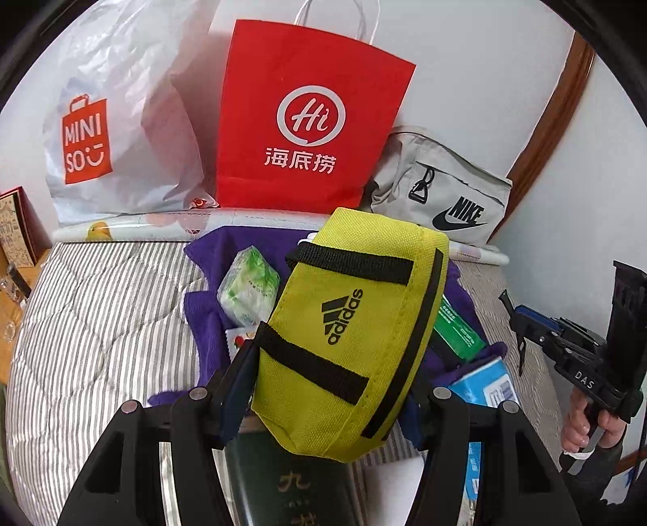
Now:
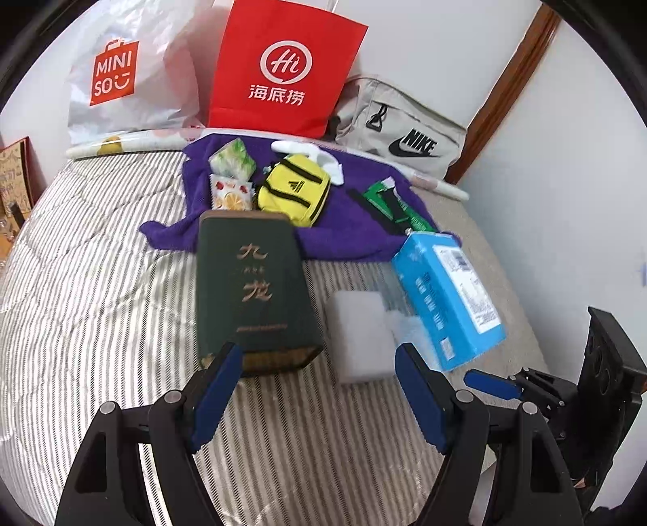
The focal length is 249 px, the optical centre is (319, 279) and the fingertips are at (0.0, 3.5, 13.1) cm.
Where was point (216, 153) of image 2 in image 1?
[226, 279]
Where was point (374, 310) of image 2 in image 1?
[416, 476]
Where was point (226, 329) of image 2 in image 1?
out of view
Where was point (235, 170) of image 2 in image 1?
[255, 306]
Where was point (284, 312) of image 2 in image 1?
out of view
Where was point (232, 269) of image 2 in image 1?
[274, 504]
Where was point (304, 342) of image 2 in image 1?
out of view
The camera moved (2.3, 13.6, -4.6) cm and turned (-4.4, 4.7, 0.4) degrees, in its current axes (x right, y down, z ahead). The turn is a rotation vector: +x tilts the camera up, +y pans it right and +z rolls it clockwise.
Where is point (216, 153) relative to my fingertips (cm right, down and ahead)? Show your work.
In image 1: (226, 279)
Lens distortion: too large to triangulate
Estimated depth ~ 23.6 cm
Right of the camera ~ -11.6 cm
Down from the camera ~ -14.2 cm
From the fingertips = (right, down, depth) - fingertips = (-11.6, -14.2, 23.6) - (0.0, 3.5, 13.1) = (-11.6, -17.7, 10.5) cm
Would closing now pinch that exact spot? no
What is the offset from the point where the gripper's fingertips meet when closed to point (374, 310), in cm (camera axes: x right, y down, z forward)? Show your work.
In image 1: (416, 476)
Lens distortion: too large to triangulate
Estimated depth ~ 22.0 cm
Right of the camera = (x - centre x) * depth / focal length = (374 - 319) * 22.0 / 249 = 4.9 cm
Down from the camera = (y - centre y) * depth / focal length = (310 - 279) * 22.0 / 249 = 2.7 cm
From the fingertips = (right, down, depth) - fingertips = (4.9, 2.7, 22.0) - (0.0, 3.5, 13.1) = (4.9, -0.8, 8.9) cm
Would closing now pinch that exact spot? no
